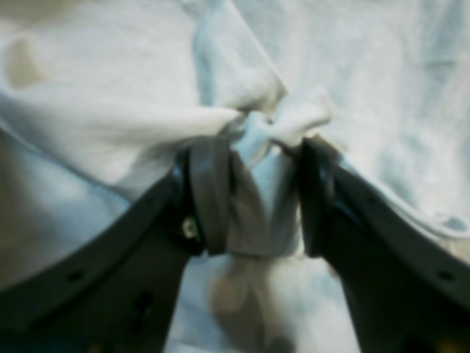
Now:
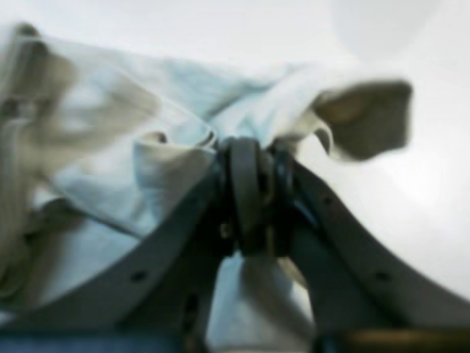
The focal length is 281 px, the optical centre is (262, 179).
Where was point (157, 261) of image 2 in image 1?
on the gripper
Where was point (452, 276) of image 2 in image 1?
out of view
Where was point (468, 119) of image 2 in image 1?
out of view
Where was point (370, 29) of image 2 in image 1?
out of view
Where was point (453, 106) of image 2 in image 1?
out of view
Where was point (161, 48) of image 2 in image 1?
out of view
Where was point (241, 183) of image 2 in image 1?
moved
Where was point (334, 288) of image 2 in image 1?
on the gripper
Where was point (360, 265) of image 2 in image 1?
on the gripper
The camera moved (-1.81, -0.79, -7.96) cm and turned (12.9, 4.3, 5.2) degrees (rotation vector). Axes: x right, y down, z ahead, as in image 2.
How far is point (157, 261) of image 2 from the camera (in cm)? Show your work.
In image 1: it moves with the camera, so can't triangulate
Estimated depth ~ 6.2 cm
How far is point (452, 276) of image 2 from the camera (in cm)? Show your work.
In image 1: out of view, so can't triangulate
Estimated depth ~ 21.3 cm
